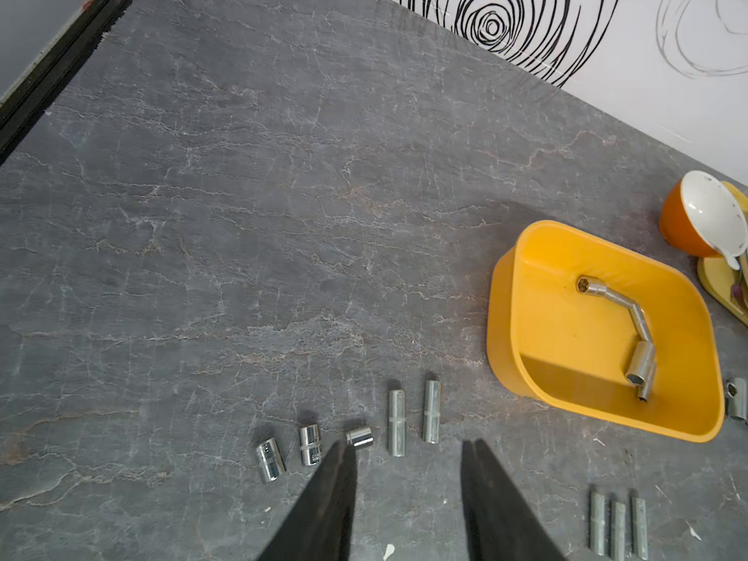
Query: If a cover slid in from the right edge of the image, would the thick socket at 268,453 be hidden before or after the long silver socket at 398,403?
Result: after
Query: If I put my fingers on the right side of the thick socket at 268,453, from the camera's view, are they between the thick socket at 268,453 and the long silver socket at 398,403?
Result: yes
